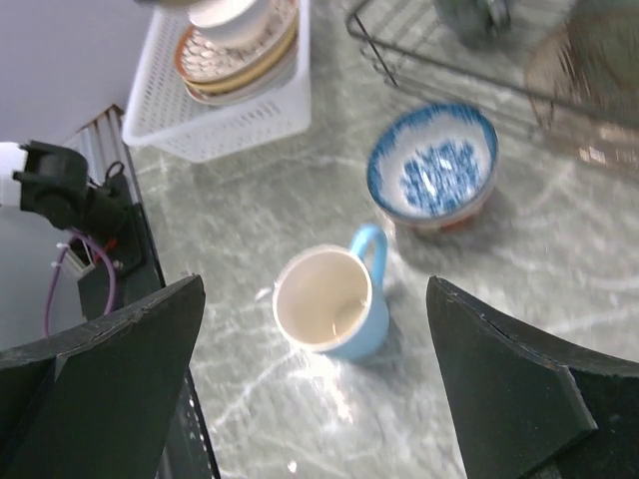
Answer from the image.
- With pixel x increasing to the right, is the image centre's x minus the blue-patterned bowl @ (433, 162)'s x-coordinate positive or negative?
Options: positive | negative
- negative
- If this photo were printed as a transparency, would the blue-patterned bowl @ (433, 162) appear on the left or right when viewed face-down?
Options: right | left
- left
